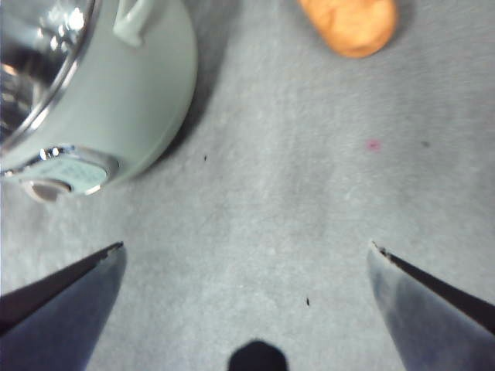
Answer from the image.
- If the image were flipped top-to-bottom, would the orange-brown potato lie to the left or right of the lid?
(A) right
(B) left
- A
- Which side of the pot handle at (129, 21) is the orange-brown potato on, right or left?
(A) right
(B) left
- A
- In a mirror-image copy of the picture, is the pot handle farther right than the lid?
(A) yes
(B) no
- B
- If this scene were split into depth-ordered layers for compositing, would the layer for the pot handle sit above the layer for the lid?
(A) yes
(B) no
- A
